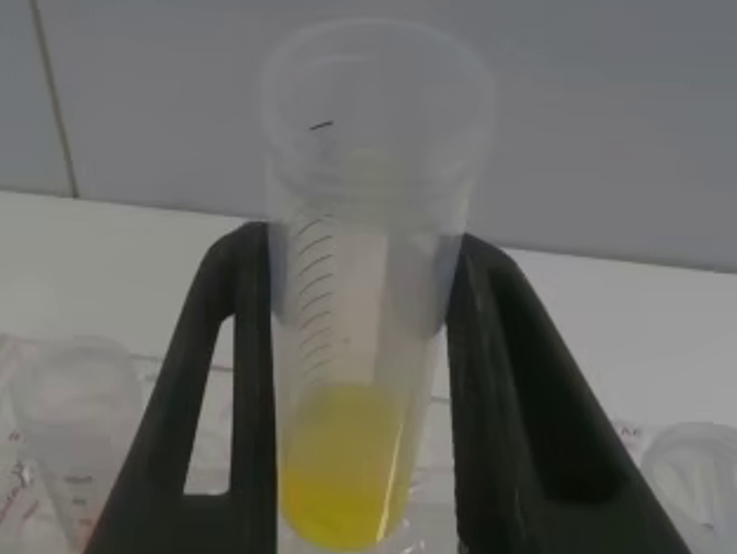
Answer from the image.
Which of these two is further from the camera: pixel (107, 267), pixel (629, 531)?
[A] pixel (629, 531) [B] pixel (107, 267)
[B]
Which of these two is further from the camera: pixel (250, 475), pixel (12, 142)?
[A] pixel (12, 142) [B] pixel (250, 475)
[A]
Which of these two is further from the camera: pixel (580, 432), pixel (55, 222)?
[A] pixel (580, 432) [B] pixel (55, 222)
[B]
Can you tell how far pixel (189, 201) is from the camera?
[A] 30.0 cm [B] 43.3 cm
[B]
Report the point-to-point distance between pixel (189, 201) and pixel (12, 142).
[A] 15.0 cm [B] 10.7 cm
[B]
